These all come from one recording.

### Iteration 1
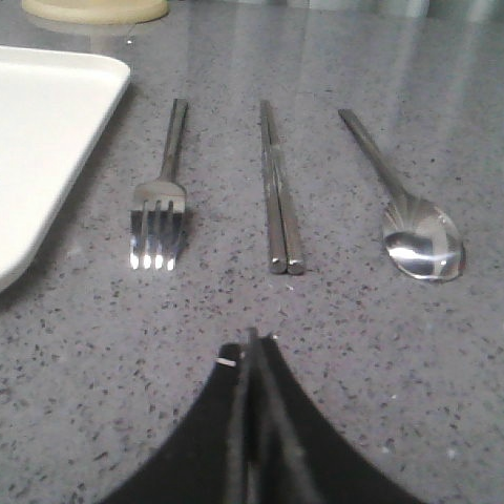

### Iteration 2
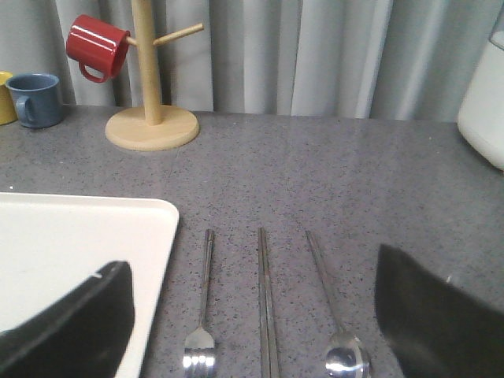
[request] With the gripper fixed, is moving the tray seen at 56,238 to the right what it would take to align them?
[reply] Yes.
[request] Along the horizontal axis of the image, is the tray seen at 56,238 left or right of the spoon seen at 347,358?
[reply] left
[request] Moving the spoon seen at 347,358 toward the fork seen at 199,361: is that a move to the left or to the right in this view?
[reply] left
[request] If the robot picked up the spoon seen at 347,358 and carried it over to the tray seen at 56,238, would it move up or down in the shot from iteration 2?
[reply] up
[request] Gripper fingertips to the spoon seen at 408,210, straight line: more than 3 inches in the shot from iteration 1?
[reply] Yes.
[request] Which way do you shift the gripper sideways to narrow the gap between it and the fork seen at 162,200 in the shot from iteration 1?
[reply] left
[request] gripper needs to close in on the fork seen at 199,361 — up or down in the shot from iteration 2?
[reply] down
